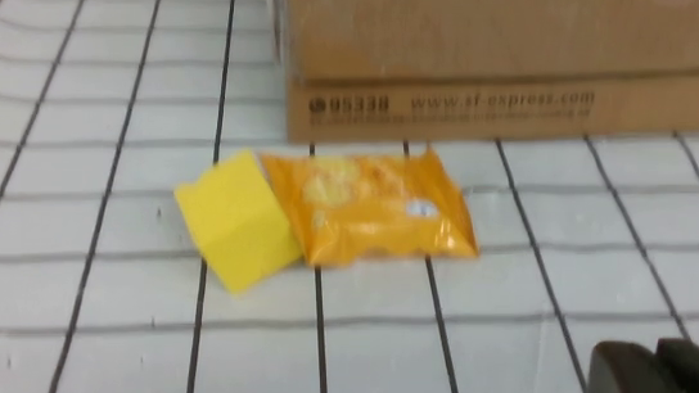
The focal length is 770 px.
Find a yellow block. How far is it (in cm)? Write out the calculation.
Pixel: (237, 221)
Opposite edges: (210, 169), (264, 278)
Size in the image = √((264 − 210)² + (278 − 169)²) = 122 px
True size ≈ 5.2 cm
Distance from the camera = focal length × true size ÷ size in the image = 770 × 5.2 ÷ 122 = 32.8 cm
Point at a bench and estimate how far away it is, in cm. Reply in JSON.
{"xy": [93, 373], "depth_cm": 29.3}
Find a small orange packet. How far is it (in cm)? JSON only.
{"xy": [370, 208], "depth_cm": 32.8}
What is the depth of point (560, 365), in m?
0.303
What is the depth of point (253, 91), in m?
0.445
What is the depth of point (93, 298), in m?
0.321
